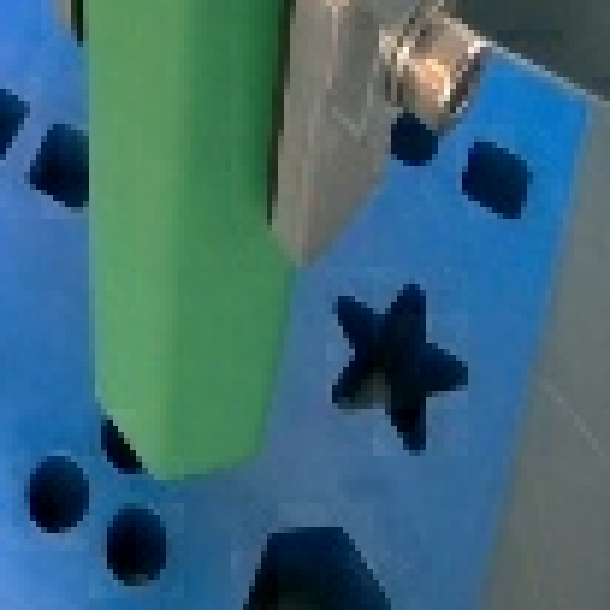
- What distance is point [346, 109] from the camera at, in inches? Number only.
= 4.6
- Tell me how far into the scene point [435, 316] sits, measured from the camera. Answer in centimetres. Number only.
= 31.8
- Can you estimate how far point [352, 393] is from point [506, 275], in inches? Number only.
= 2.5
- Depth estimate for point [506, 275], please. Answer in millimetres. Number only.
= 330
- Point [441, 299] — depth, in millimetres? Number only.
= 321
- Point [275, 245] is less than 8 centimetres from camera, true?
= No
